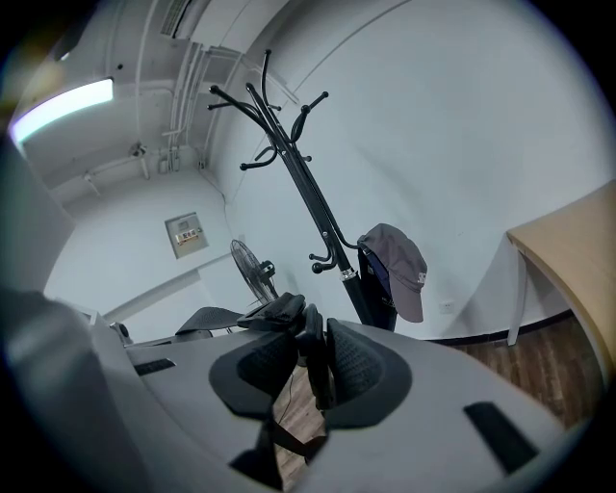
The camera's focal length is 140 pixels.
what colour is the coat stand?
black
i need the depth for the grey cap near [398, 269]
Approximately 0.35m
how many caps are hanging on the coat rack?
just one
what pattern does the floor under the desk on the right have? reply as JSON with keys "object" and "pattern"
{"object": "floor", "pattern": "wood grain"}
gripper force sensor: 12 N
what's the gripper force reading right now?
The gripper force sensor reads 12 N.
